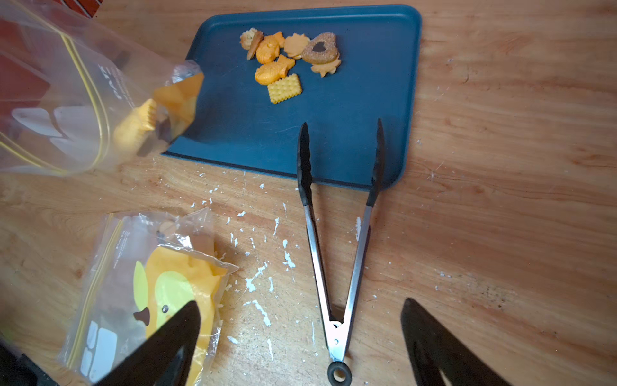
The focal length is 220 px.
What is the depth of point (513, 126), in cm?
24.9
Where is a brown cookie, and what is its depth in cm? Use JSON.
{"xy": [320, 52], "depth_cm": 30.1}
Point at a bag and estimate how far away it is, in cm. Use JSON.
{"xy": [148, 274], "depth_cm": 24.8}
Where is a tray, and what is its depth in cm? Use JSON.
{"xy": [243, 132], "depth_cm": 32.7}
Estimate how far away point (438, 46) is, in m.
0.299
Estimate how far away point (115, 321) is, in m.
0.260
